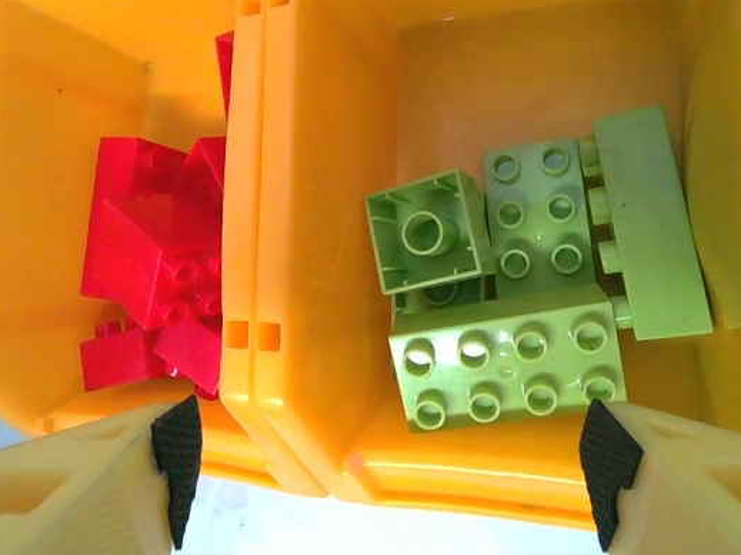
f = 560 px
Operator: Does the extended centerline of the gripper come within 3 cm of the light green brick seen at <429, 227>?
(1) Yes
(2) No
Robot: 1
